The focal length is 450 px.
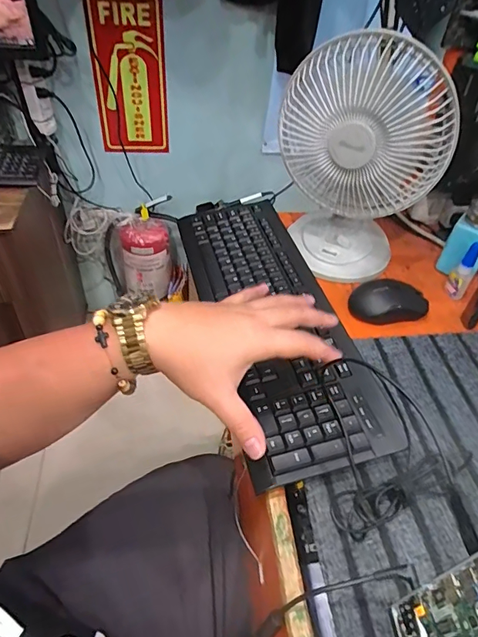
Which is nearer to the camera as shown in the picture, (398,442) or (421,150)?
(398,442)

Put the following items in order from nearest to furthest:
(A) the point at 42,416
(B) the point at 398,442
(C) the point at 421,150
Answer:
(A) the point at 42,416 < (B) the point at 398,442 < (C) the point at 421,150

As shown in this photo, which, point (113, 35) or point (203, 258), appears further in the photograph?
point (113, 35)

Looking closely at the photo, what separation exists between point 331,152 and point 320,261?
15.8 cm

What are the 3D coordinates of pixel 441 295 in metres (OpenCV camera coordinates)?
(0.269, -0.030, 0.596)

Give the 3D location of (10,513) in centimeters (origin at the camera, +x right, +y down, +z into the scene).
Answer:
(-58.3, 49.6, 114.3)

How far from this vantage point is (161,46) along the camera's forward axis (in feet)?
3.512

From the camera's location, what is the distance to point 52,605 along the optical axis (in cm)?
45.6

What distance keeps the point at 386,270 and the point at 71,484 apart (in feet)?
3.286

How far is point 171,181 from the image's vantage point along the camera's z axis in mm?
1325

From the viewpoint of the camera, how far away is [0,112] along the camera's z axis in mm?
1183

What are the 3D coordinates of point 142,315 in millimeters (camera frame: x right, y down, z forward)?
(-80, -2, 370)

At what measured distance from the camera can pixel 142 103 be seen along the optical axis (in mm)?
1170

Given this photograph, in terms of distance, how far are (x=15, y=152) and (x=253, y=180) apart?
627mm

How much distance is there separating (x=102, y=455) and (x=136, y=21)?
1.086 metres

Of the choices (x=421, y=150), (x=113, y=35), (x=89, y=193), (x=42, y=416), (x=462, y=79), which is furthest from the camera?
(x=89, y=193)

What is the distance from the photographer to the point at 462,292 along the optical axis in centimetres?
58.8

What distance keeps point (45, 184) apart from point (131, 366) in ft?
3.137

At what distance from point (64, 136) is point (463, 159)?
104.5 centimetres

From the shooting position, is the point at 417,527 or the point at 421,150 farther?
the point at 421,150

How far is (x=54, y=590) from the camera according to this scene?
1.537 feet

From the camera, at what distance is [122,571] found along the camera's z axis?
0.492 m

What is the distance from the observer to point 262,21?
38.37 inches
